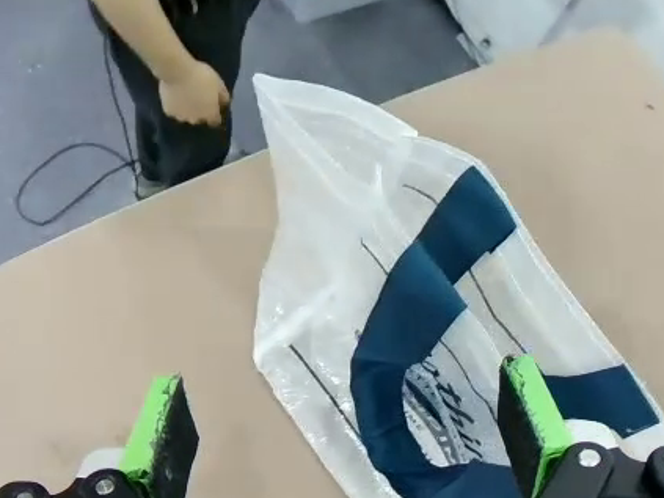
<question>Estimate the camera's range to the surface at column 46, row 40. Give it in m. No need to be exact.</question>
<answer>1.57 m</answer>
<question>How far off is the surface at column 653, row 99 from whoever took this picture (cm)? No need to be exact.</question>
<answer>68 cm</answer>
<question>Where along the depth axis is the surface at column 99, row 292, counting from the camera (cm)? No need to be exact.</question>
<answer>47 cm</answer>
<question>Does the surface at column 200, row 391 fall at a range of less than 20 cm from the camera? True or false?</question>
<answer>False</answer>
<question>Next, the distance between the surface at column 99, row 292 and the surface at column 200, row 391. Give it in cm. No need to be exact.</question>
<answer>12 cm</answer>
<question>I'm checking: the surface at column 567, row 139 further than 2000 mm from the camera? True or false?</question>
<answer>False</answer>
